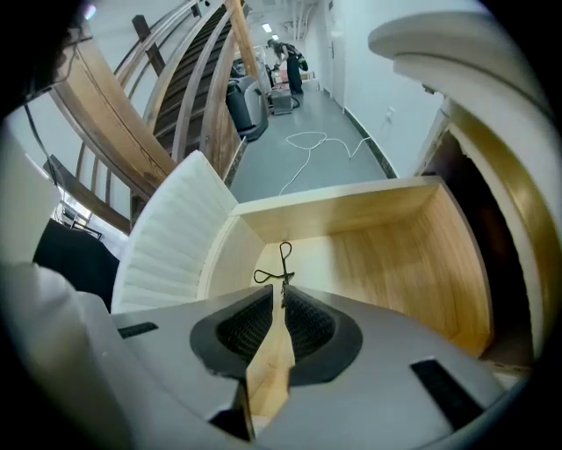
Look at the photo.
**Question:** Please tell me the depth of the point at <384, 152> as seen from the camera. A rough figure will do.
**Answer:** The point at <384, 152> sits about 89 centimetres away.

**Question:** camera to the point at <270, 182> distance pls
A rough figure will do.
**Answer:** It's 108 centimetres away.

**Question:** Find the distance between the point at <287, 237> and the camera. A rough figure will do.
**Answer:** 22 centimetres from the camera.

